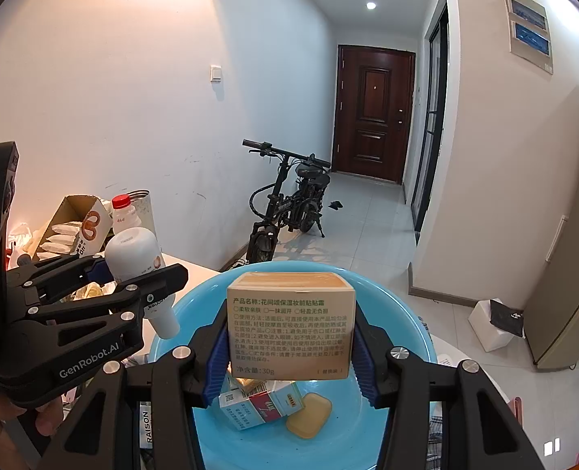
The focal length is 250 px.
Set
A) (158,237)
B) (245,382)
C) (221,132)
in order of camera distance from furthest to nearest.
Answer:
1. (221,132)
2. (158,237)
3. (245,382)

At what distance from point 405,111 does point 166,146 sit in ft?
11.08

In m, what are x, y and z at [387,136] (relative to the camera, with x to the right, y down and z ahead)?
(1.463, -1.481, 3.335)

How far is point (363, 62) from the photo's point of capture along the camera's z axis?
115.51 inches

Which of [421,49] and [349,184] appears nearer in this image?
[421,49]

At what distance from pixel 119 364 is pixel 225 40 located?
152.1 centimetres

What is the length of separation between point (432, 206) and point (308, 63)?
1.94 meters

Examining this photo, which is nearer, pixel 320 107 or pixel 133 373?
pixel 133 373

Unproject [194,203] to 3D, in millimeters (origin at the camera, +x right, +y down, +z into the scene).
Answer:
(-500, -169, 1243)

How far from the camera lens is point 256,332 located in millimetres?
90

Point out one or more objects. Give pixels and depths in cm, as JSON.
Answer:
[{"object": "tan box", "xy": [290, 327], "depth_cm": 9.0}, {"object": "red-and-white carton", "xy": [262, 406], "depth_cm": 22.7}, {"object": "yellow soap bar", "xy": [309, 415], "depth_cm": 24.4}, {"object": "white bottle", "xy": [136, 253], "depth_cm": 13.0}, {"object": "basin", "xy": [404, 315], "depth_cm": 26.9}]

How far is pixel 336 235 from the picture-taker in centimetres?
218.0

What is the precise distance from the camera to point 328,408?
0.824 ft

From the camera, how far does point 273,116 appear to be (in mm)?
1787

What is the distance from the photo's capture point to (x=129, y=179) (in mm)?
826

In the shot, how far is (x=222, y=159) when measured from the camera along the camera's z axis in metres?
1.37

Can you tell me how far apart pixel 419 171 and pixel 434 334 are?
2.00 meters

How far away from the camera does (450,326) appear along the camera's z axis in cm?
121.8
